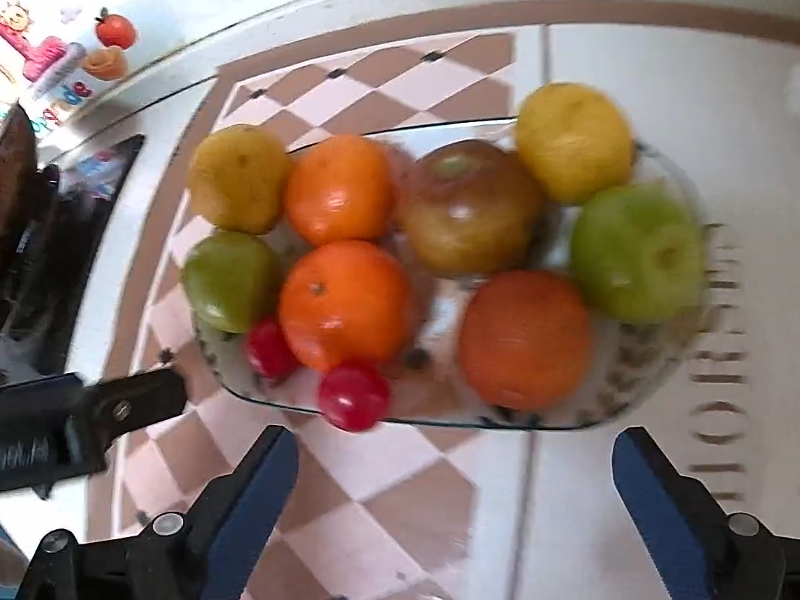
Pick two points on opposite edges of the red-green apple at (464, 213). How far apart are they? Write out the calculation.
True size ~ 5.9 cm
Opposite edges: (411, 246), (531, 174)
Size in the image = sqrt((531 - 411)**2 + (246 - 174)**2) = 140 px
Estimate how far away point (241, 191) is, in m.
0.206
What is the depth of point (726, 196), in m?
0.209
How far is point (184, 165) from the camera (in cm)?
33.8
